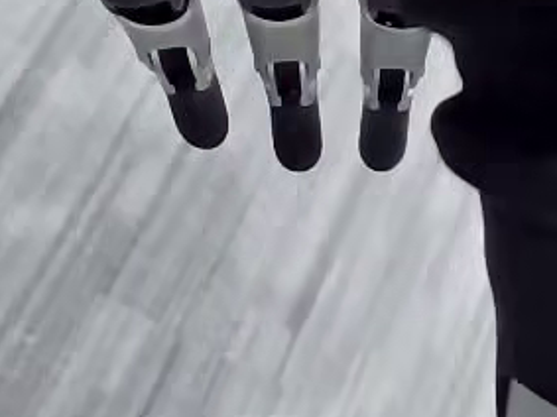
Which is the more distant of the surface at (402,358) and the surface at (58,42)? Answer: The surface at (402,358)
Which is the more distant of the surface at (400,63) and the surface at (119,168)? Answer: The surface at (119,168)
Which is the more distant of the surface at (14,335) and the surface at (195,28)? Answer: The surface at (14,335)
The surface at (14,335) is how far from the surface at (402,358)? Answer: About 610 millimeters
